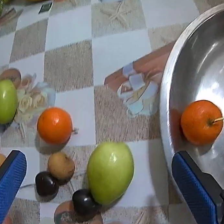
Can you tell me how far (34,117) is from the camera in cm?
22.3

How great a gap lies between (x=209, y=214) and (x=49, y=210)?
0.562 feet

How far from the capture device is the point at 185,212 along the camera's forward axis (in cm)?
15.2

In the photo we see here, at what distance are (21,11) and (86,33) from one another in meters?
0.165

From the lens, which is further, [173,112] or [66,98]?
[66,98]

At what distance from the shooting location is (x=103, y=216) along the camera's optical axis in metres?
0.170

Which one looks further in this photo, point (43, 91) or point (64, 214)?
point (43, 91)

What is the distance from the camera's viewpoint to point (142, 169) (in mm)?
175

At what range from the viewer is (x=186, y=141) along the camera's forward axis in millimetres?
158

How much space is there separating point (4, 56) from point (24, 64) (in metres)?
0.052

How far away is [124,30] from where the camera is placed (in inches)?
8.56

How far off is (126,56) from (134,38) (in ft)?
0.081

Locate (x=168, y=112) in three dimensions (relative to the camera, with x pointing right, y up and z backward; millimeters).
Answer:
(44, -1, -149)

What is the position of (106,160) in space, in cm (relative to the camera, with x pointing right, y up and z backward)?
(-0.4, -3.8, -15.0)

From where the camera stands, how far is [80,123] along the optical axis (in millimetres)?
203

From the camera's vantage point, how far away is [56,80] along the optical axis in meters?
0.226

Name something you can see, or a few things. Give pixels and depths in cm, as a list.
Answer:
- pale green pear-shaped fruit [110,177]: 14.7 cm

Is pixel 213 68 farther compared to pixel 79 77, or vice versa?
pixel 79 77
